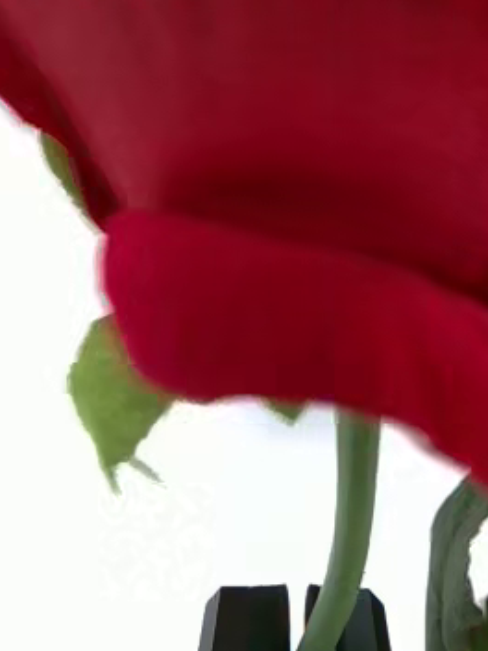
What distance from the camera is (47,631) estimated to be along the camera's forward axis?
0.742 ft

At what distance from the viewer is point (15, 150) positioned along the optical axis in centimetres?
22.2

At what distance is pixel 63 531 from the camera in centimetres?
22.7

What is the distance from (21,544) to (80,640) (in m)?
0.03

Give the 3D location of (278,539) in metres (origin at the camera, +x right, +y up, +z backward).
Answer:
(0.012, -0.069, -0.244)

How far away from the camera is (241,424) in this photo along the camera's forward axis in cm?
24.1

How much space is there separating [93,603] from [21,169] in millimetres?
133

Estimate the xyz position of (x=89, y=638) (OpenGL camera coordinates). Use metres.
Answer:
(-0.045, -0.092, -0.229)

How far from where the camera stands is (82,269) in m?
0.23

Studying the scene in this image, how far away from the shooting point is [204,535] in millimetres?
238

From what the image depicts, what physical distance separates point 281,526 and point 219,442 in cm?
3.5

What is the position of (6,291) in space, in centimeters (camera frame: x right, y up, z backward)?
(-7.0, 1.1, -22.2)

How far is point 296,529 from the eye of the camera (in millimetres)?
246

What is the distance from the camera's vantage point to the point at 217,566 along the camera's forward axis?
239mm

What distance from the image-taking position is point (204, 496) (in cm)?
23.8
